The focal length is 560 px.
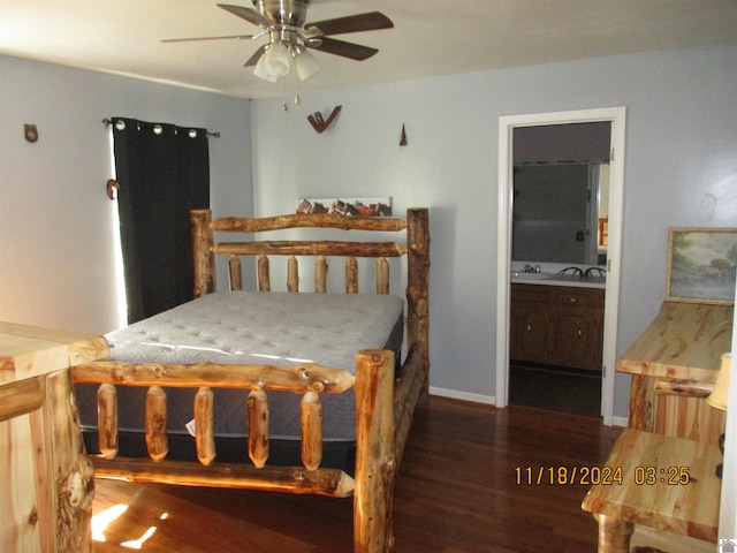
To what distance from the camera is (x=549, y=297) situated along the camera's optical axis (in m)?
4.62

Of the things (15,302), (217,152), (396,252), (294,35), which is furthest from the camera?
(217,152)

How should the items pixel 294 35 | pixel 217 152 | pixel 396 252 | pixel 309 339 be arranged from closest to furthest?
1. pixel 294 35
2. pixel 309 339
3. pixel 396 252
4. pixel 217 152

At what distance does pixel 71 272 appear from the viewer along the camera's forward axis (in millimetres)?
3521

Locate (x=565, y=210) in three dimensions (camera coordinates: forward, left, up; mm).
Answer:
(5105, -1810, 607)

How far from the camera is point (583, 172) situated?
16.4 ft

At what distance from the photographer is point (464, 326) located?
13.4ft

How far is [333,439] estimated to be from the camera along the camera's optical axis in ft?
7.10

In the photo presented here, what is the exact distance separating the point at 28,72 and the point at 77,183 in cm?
68

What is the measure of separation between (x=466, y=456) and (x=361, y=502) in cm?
137

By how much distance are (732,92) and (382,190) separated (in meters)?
2.28

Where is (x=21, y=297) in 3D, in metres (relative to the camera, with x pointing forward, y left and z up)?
(3.23, 2.02, -0.12)

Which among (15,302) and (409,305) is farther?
(409,305)

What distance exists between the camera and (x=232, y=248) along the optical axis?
4.06m

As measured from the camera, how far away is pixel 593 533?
8.21 feet

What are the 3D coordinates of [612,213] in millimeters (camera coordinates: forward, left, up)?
(3508, -1533, 395)

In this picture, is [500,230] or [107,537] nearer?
[107,537]

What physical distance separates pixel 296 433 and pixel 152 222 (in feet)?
7.82

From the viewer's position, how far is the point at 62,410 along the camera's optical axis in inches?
42.3

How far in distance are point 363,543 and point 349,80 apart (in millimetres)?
3102

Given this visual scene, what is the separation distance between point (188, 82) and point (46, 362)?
141 inches

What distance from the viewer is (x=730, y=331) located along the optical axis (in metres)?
2.44

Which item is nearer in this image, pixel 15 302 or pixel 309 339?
pixel 309 339
